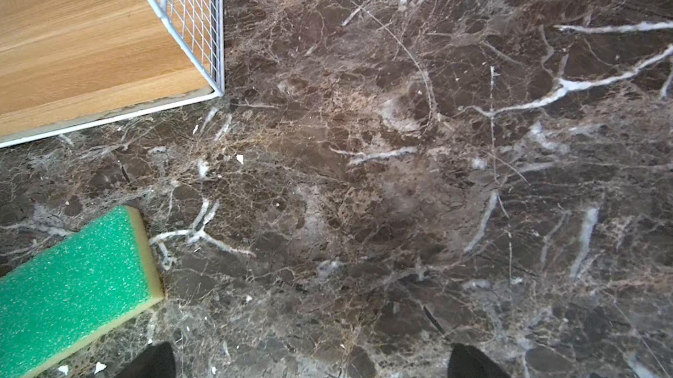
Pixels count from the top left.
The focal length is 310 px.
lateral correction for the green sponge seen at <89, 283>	Left.
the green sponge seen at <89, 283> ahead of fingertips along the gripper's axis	10 cm.
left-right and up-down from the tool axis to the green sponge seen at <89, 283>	Left 15 cm, down 6 cm.
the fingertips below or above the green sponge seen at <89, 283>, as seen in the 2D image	Below.
